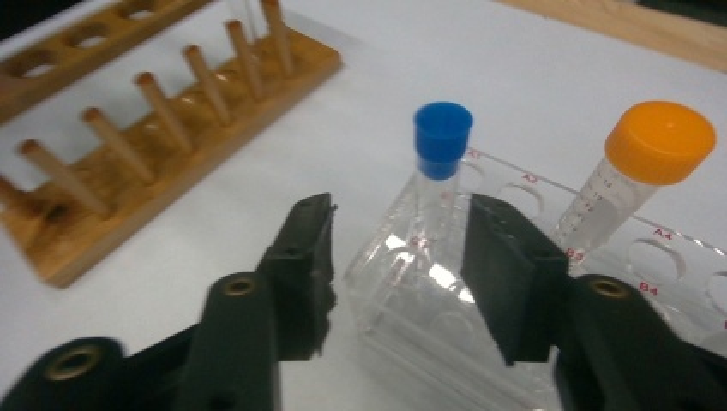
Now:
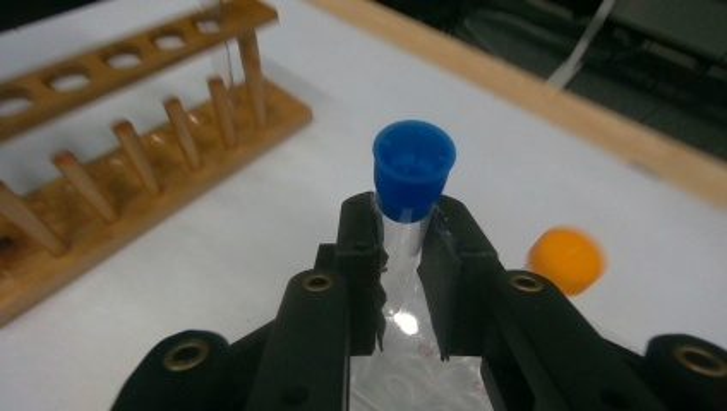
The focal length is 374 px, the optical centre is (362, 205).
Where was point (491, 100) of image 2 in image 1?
[539, 21]
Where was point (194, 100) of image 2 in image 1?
[220, 58]
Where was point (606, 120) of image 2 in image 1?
[684, 28]
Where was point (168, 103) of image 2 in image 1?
[189, 51]
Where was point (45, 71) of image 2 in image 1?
[67, 31]
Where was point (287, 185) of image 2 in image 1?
[321, 134]
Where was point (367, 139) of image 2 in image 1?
[403, 81]
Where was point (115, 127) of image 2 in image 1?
[139, 81]
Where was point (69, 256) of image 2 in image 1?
[115, 218]
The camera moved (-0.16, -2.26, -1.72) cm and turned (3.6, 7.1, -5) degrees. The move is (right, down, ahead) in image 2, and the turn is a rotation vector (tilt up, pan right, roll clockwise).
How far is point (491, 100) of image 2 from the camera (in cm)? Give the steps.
Same point in image 1: (539, 21)
Lens distortion: small
Without the rotation = (539, 21) rotated by (-3.6, -7.1, 5) degrees = (494, 70)
Shift in y = 70 - 100 = -30 px
Pixels from centre = 70 - 205 = -135 px
Depth = (focal length * move down - pixels from centre * move ahead) / shift = (374 * (-2.26) - (-135) * (-1.72)) / (-30) = (-845.24 - 232.2) / (-30) = -1077.44 / (-30) = 35.9 cm
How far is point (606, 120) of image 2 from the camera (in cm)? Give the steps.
Same point in image 1: (684, 28)
Lens distortion: small
Without the rotation = (684, 28) rotated by (-3.6, -7.1, 5) degrees = (616, 94)
Shift in y = 94 - 120 = -26 px
Pixels from centre = 94 - 205 = -111 px
Depth = (focal length * move down - pixels from centre * move ahead) / shift = (374 * (-2.26) - (-111) * (-1.72)) / (-26) = (-845.24 - 190.92) / (-26) = -1036.16 / (-26) = 39.9 cm
